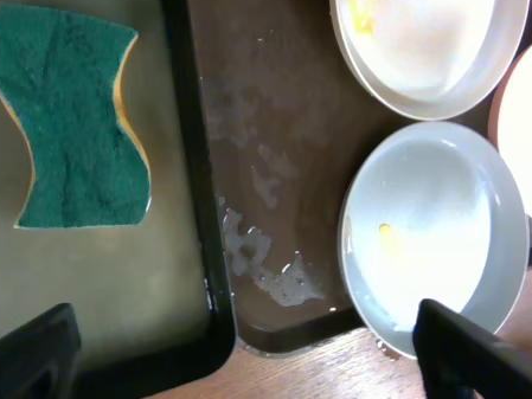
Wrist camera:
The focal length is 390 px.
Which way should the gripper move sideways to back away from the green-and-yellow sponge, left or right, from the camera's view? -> right
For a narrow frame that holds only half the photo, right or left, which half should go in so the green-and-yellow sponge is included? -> left
